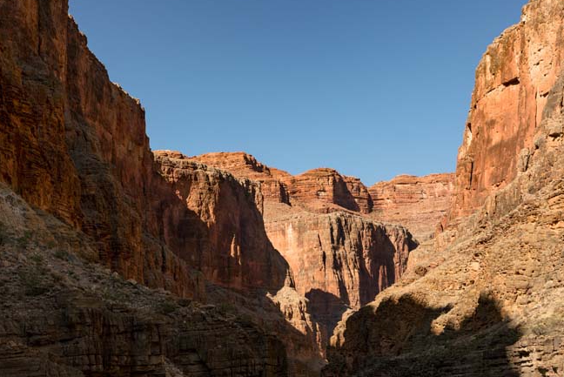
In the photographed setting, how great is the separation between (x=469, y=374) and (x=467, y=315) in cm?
1391

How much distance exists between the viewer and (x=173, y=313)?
6143 centimetres

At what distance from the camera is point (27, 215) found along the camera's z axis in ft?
200

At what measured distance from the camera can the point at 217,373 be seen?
57803 mm

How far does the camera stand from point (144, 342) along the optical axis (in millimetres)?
48848

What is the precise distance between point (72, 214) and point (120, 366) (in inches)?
1253

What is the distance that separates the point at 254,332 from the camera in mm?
60929

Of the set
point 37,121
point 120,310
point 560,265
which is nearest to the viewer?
point 120,310

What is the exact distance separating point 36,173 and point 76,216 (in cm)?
754

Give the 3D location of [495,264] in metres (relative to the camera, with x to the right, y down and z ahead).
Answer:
(17.49, 6.26, 74.93)

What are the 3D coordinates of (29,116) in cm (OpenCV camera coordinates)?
(-2035, -582, 7206)

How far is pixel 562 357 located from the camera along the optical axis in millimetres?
46574

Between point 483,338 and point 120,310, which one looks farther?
point 483,338

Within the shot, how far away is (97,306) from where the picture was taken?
1873 inches

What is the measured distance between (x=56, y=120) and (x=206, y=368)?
30387 mm

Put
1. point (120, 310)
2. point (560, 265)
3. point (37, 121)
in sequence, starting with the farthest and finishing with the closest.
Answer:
point (37, 121), point (560, 265), point (120, 310)

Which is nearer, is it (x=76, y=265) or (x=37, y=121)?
(x=76, y=265)

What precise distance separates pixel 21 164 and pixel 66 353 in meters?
29.1

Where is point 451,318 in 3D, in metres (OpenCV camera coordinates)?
(14.80, 11.39, 79.43)

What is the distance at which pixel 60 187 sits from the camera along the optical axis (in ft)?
249

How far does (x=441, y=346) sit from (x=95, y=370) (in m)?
37.1

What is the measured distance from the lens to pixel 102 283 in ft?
186
